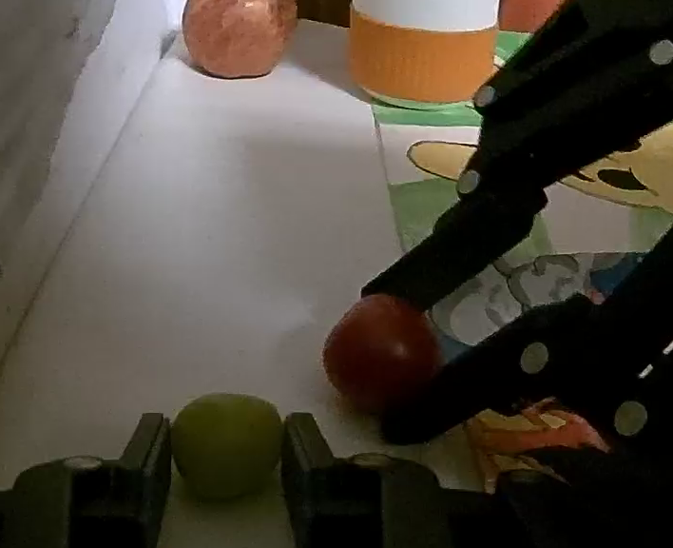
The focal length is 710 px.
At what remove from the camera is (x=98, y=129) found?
0.914 ft

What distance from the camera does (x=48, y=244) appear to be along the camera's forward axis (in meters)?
0.22

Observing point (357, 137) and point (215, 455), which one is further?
point (357, 137)

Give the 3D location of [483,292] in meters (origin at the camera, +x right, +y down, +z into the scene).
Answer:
(0.049, 0.006, 0.234)

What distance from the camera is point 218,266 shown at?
0.780 ft

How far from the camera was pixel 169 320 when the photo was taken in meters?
0.21

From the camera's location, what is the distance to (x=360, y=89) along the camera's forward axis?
0.38 meters

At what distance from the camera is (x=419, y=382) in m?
0.18

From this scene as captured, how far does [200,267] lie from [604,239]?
0.16 m

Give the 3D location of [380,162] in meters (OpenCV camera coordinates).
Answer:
(0.020, -0.049, 0.308)

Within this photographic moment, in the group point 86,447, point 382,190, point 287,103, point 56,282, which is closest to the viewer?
point 86,447

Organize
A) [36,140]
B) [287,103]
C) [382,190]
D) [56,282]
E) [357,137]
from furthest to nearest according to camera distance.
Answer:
[287,103] > [357,137] > [382,190] > [56,282] > [36,140]

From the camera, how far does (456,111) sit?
362mm

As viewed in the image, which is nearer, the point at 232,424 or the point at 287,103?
the point at 232,424

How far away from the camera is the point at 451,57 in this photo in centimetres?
34.3

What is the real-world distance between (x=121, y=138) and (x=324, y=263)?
4.93 inches

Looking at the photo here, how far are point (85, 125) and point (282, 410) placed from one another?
15.1 centimetres

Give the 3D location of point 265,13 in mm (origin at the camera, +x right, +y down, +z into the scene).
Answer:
(-35, -137, 355)

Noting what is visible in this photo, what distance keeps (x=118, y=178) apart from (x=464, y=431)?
0.571 feet

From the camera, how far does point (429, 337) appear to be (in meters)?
0.18

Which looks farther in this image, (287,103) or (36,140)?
(287,103)

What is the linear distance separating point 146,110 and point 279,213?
0.11m

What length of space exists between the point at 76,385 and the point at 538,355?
0.400ft
